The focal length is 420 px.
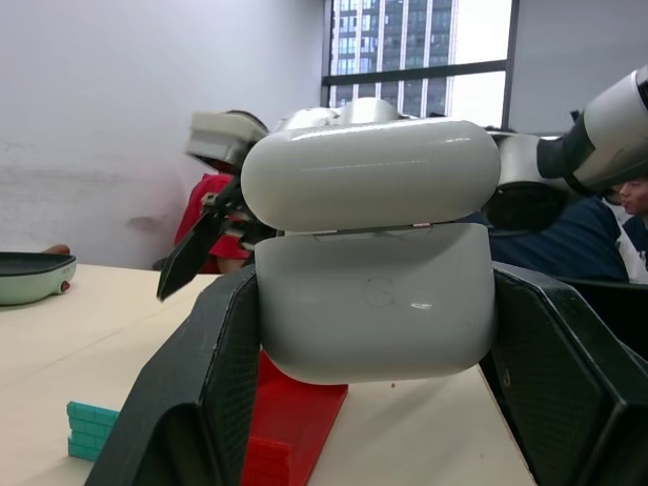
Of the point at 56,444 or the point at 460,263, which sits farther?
the point at 56,444

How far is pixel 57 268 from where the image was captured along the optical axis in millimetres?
641

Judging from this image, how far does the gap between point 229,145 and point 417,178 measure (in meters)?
0.208

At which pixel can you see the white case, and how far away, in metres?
[372,254], 0.085 metres

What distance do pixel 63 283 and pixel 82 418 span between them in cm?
49.3

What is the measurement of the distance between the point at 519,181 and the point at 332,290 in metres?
0.307

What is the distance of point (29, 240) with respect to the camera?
0.889m

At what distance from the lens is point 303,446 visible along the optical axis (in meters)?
0.274

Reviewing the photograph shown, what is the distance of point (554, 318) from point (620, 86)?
0.320 metres

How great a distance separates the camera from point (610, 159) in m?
0.304

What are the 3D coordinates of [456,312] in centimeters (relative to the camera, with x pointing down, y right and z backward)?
(1.4, 2.6, -8.2)

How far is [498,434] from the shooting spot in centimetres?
30.1

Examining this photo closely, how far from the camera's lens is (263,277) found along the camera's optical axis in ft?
0.302

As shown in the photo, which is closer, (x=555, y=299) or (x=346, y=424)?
(x=555, y=299)

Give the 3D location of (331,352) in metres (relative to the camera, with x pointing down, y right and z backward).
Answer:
(0.022, 0.002, -0.084)

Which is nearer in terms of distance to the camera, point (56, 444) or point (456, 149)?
point (456, 149)

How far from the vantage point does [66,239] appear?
0.984 m

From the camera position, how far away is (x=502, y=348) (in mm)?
85
